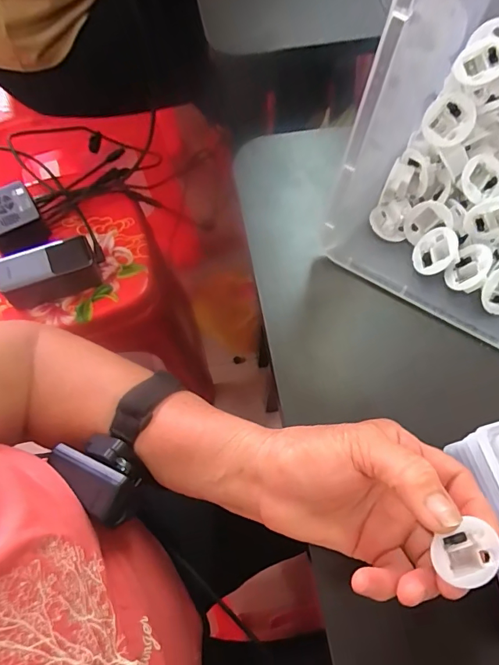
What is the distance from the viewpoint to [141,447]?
29.1 cm

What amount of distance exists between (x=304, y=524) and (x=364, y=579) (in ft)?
0.149

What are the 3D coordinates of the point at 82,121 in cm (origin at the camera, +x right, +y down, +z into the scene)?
(-28.7, -34.6, 85.4)

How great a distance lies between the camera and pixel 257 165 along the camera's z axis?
40.9 centimetres

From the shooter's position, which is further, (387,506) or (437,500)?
(387,506)

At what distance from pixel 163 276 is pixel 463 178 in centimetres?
43.7

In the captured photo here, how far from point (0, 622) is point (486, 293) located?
1.157 ft

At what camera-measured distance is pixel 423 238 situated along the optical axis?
1.147 ft

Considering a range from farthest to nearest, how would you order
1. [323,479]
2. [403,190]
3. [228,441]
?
[403,190], [228,441], [323,479]

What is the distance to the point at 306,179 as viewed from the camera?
15.54 inches

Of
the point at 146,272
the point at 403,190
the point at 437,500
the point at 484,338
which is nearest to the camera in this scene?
the point at 437,500

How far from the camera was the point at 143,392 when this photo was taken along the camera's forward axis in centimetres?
30.7

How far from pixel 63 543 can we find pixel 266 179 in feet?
1.041

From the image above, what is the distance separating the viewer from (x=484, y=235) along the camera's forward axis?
1.117ft

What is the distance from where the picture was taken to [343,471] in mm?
228

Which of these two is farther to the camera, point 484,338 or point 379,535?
point 484,338

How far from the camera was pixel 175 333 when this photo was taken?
2.177 ft

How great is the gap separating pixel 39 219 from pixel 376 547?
0.652m

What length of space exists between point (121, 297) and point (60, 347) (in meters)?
0.334

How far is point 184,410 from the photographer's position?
0.958 feet

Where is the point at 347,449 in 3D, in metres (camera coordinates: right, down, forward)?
(0.051, 0.063, 0.229)

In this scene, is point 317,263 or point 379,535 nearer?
point 379,535

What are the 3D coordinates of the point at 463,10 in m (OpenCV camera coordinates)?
(0.132, -0.191, 0.320)
